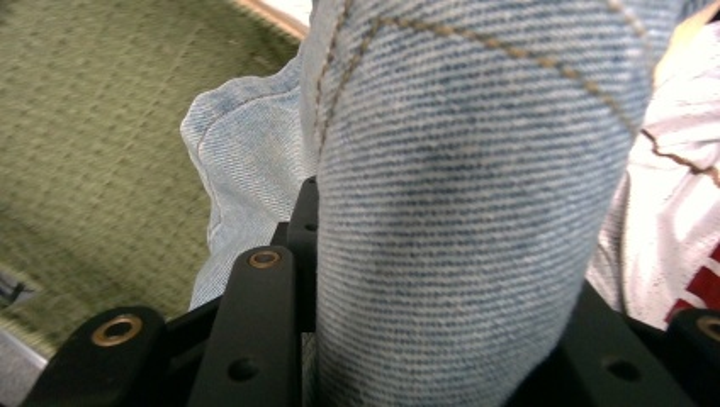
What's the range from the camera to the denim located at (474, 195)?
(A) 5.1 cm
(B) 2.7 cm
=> (A) 5.1 cm
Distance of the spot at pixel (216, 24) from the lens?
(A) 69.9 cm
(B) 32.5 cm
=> (B) 32.5 cm
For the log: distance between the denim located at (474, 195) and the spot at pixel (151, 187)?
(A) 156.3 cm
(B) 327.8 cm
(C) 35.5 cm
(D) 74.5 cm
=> (C) 35.5 cm
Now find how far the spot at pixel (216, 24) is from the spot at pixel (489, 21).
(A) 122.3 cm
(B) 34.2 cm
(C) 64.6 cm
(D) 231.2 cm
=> (B) 34.2 cm
